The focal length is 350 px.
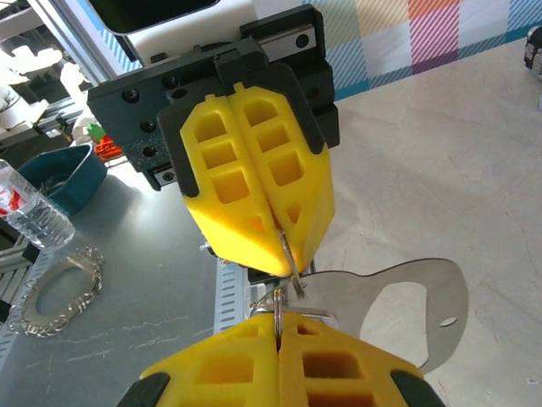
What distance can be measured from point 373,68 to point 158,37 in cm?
63.3

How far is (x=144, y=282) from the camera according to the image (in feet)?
1.70

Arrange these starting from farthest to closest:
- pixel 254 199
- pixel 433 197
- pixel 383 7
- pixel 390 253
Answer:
pixel 383 7
pixel 433 197
pixel 390 253
pixel 254 199

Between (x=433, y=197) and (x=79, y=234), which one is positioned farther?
(x=79, y=234)

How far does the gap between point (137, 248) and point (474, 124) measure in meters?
0.55

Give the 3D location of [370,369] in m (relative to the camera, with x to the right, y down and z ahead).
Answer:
(0.018, 0.030, 0.064)

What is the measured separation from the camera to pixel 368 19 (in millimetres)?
624

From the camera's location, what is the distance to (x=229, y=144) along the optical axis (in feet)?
0.38

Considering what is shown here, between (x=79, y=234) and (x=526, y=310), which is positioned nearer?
(x=526, y=310)

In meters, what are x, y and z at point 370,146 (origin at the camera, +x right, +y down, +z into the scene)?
(0.157, -0.089, 0.554)

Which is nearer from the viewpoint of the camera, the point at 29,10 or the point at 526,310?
the point at 526,310

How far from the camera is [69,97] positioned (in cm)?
116.0

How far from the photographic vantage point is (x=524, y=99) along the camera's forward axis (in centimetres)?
50.8

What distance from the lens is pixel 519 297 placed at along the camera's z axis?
1.111 ft

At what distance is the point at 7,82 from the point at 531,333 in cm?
116.3

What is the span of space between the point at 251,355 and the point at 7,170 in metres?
0.65

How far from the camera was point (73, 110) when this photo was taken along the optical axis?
1089 millimetres

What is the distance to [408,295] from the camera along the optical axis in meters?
0.38

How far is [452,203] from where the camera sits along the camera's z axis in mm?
434

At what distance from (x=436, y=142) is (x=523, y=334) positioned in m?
0.28

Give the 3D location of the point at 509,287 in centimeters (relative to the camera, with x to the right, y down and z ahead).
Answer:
(23.7, 8.4, 34.8)

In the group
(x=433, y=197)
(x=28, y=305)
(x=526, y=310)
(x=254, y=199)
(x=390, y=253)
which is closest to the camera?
(x=254, y=199)

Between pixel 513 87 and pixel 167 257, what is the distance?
1.929ft
